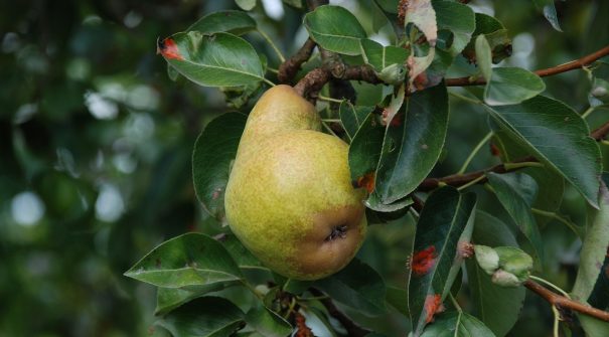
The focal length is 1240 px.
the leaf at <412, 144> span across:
3.1 centimeters
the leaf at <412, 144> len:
6.7 centimeters
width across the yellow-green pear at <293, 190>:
6.5 centimeters
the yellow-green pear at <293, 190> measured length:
10.0 centimeters
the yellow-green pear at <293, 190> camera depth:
62.0 centimeters
